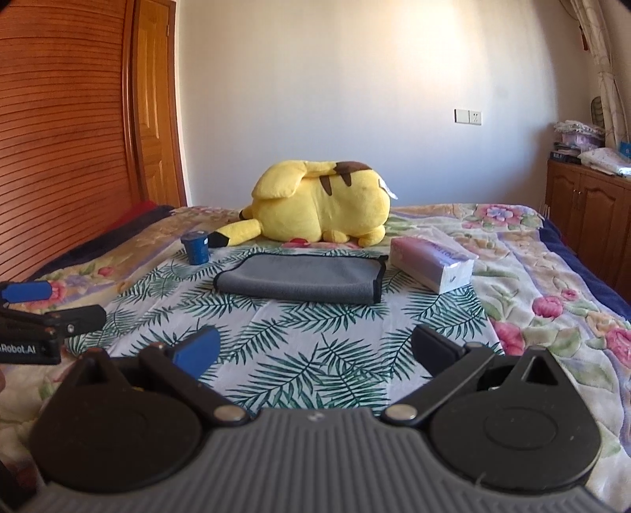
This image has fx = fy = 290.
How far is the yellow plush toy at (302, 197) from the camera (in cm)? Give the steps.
Real size ≈ 21.7 cm
Opposite edges: (302, 160), (302, 238)
Size in pixels = 238 − 160 = 78 px
Depth = focal length × real size ÷ size in pixels = 290 × 21.7 ÷ 78 = 80.7 cm
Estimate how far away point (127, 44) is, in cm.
70.1
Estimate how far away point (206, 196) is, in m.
2.01
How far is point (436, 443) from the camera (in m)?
0.04
